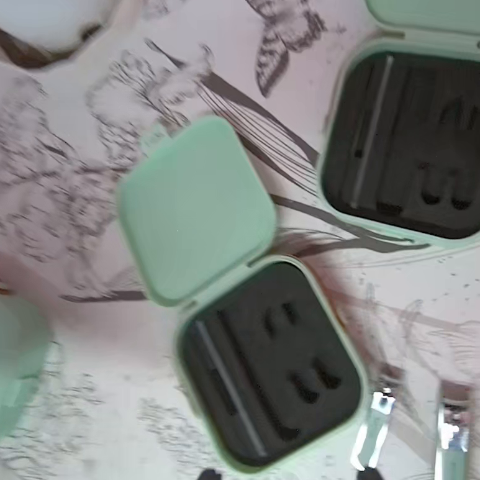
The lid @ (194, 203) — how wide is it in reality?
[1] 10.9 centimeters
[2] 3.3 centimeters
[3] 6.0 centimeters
[1] 10.9 centimeters
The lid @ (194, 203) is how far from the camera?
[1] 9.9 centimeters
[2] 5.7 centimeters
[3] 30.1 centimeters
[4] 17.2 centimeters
[3] 30.1 centimeters
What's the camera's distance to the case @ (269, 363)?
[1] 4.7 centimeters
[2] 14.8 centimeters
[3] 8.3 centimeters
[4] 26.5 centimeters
[4] 26.5 centimeters
